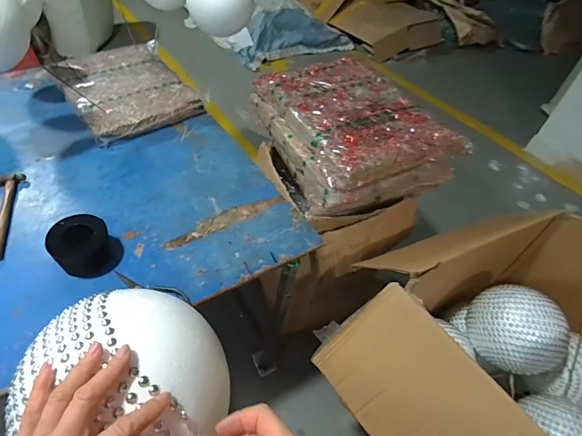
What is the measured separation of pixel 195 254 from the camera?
820 mm

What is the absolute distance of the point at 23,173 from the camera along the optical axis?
3.085ft

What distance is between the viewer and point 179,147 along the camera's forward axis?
1103mm

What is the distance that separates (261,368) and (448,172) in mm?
923

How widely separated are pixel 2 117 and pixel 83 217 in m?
0.68

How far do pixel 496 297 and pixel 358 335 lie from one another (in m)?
0.38

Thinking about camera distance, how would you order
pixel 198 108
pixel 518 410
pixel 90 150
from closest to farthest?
1. pixel 518 410
2. pixel 90 150
3. pixel 198 108

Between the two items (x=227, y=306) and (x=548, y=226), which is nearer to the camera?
(x=548, y=226)

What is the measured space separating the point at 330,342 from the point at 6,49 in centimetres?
97.2

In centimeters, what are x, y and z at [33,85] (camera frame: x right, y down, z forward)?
(-94.0, -48.5, 128.1)

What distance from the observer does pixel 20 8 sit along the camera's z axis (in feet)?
2.54

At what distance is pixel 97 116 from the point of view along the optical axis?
1100 millimetres

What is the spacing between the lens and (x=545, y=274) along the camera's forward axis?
5.257ft

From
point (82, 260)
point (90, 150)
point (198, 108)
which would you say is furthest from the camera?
point (198, 108)

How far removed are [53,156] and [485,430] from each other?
120.3 centimetres

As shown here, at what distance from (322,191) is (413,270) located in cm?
28.9

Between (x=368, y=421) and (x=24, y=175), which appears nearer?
(x=368, y=421)

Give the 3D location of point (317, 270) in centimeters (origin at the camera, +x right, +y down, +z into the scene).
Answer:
(7.5, 15.3, 109.5)

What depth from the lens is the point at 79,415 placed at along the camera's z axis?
0.24 metres

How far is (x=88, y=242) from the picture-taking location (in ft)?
2.39

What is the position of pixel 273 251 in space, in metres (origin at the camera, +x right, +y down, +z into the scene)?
(-0.043, 0.077, 0.853)

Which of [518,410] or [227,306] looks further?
[227,306]

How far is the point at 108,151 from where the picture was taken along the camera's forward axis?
105.2cm
